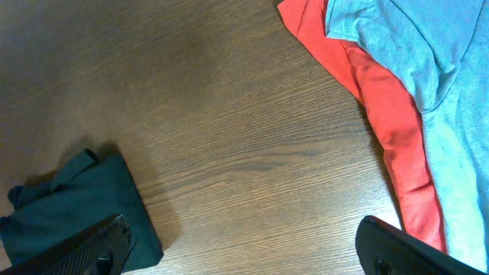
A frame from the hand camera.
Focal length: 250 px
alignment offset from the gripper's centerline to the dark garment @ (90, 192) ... left: 18.4 cm; down: 11.3 cm
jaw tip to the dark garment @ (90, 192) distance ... 27.4 cm
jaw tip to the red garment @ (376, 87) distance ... 19.5 cm
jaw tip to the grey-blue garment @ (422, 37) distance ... 22.3 cm
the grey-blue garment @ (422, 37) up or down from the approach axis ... up
